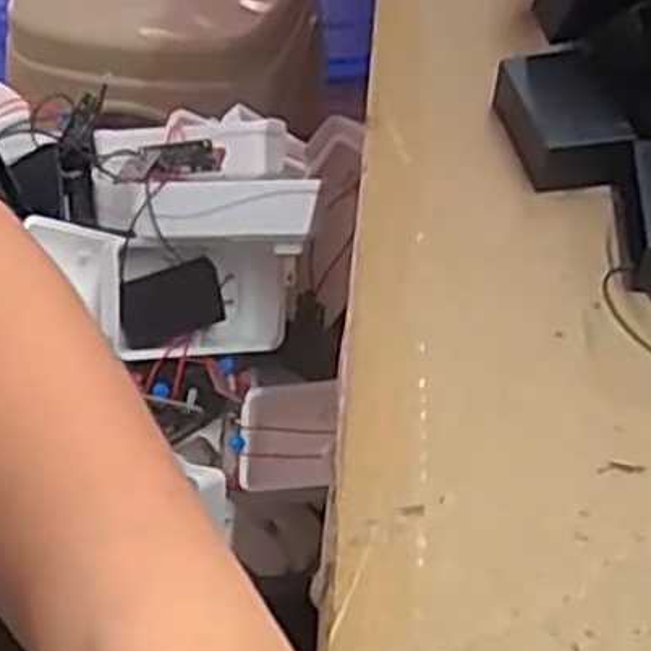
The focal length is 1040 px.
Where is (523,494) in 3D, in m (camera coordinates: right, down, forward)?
(0.049, 0.043, 0.262)

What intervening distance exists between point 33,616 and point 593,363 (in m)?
0.176

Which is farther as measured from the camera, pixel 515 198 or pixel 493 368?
pixel 515 198

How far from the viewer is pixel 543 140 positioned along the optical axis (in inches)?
13.01

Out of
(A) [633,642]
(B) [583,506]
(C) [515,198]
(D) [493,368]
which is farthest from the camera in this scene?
(C) [515,198]

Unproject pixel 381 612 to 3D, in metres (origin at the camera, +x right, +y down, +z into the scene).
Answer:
(0.013, 0.067, 0.239)

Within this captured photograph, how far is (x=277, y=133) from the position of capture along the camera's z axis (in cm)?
53.7

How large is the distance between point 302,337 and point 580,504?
298 millimetres

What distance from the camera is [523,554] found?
25.0 cm

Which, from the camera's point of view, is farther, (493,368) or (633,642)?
(493,368)

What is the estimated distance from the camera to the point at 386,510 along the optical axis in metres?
0.257

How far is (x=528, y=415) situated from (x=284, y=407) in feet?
0.811

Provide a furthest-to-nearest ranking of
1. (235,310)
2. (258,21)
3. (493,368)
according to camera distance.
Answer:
1. (258,21)
2. (235,310)
3. (493,368)

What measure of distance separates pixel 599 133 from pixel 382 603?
170mm

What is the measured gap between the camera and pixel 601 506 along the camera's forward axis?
26.0cm

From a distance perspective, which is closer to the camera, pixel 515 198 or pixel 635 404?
pixel 635 404

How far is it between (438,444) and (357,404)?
26mm

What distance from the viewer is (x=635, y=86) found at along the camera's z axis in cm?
34.4

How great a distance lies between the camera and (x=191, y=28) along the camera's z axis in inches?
40.46

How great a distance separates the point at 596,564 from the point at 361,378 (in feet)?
0.262

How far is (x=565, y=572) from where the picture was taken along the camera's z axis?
24.7 cm

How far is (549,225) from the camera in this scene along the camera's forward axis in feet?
1.095

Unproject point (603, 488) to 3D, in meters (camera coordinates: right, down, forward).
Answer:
(0.069, 0.041, 0.263)
